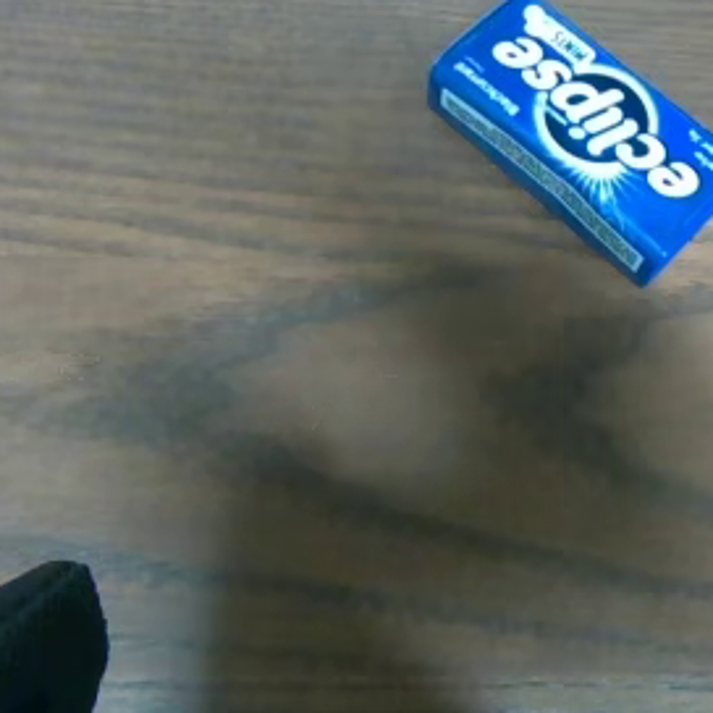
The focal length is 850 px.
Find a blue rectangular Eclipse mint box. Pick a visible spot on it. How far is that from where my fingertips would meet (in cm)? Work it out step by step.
Where the fingertips would meet: pixel (478, 612), depth ≈ 9.5 cm
Blue rectangular Eclipse mint box: pixel (570, 121), depth ≈ 21.0 cm
Forward = object depth - fingertip depth = 21.0 - 9.5 = 11.5 cm
Right of the fingertips ≈ 2.1 cm
Down from the fingertips ≈ -8.0 cm
Total distance = √(forward² + right² + down²) = √(11.5² + 2.1² + (-8.0)²) = 14.2 cm
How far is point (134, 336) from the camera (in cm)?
20.6
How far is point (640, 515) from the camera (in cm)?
19.9
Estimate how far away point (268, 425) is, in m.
0.201
